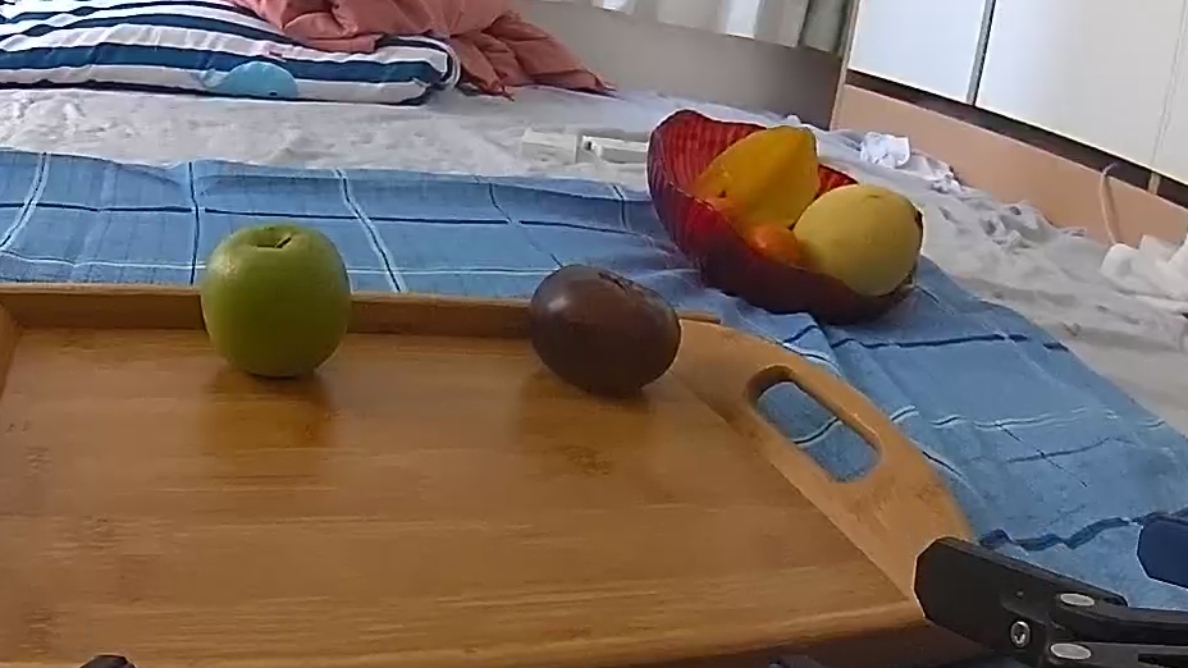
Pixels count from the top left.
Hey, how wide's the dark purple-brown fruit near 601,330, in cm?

Approx. 6.4 cm

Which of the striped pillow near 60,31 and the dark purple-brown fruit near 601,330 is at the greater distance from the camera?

The striped pillow

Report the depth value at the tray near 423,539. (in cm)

Approx. 29.1 cm

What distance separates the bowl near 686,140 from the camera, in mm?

Approx. 686 mm

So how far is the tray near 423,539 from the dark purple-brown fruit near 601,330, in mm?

Approx. 144 mm

